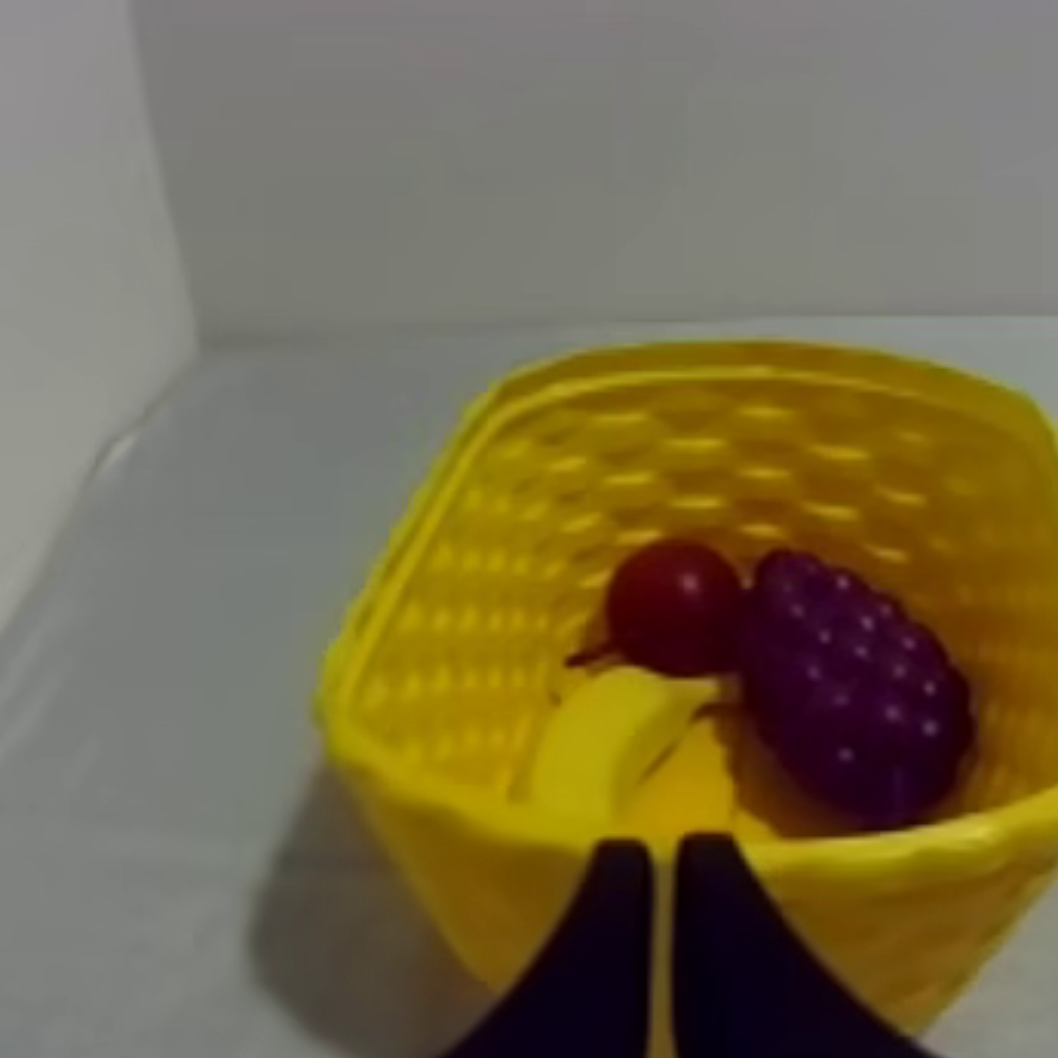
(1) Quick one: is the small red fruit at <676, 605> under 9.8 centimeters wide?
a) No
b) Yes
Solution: b
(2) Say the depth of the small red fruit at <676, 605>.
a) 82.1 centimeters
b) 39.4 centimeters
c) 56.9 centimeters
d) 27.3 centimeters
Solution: b
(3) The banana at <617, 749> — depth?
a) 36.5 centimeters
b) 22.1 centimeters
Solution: a
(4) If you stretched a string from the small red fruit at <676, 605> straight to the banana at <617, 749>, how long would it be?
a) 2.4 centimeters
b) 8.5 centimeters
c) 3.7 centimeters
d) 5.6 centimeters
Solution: d
